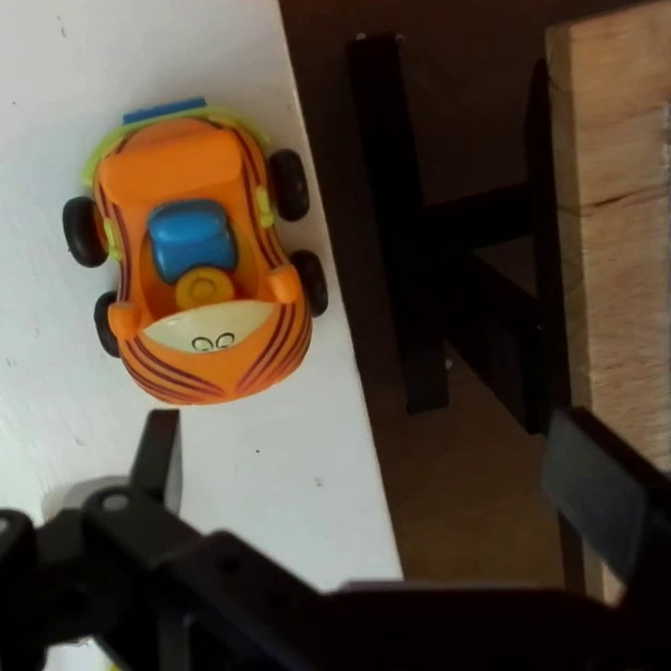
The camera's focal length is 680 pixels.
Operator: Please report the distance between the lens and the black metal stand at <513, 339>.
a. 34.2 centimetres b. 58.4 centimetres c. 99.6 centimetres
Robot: b
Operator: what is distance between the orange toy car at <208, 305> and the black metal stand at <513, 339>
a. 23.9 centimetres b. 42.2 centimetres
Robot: b
